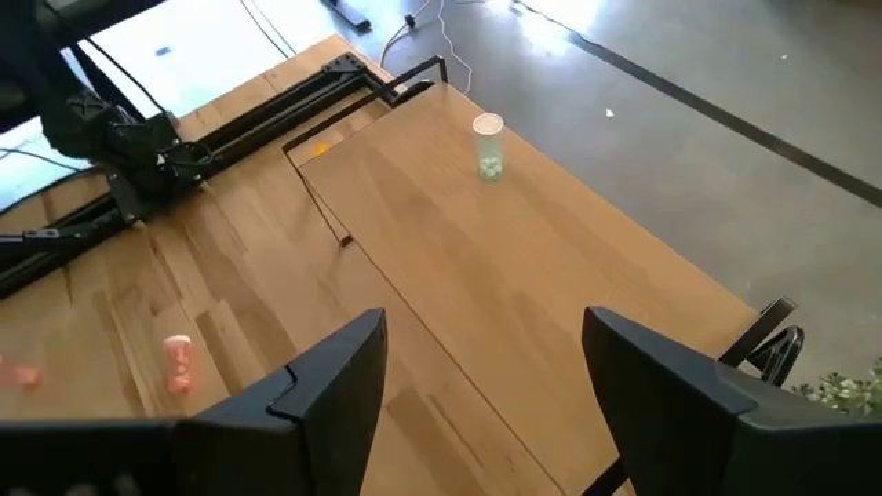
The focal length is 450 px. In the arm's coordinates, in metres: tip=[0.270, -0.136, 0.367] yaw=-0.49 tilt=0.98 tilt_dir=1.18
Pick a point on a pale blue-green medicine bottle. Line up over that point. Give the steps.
Pale blue-green medicine bottle: pixel (488, 124)
Going straight down, the gripper lands at: (517, 475)
Error right in the picture: about 0.000 m
Error up in the picture: about 0.266 m
Picture right, in the arm's axes = (cos(yaw), sin(yaw)) = (cos(-0.49), sin(-0.49)) = (0.882, -0.471)
Picture up, in the arm's axes = (-sin(yaw), cos(yaw)) = (0.471, 0.882)
Move = error right * picture right + error up * picture up = 0.000 * (0.882, -0.471) + 0.266 * (0.471, 0.882) = (0.125, 0.235) m
New position = tip + move = (0.270, -0.136) + (0.125, 0.235) = (0.395, 0.099) m
Distance to move = sqrt(0.125^2 + 0.235^2) = 0.266 m
Already lined up (within 0.02 m)? 0.266 >= 0.02, so no
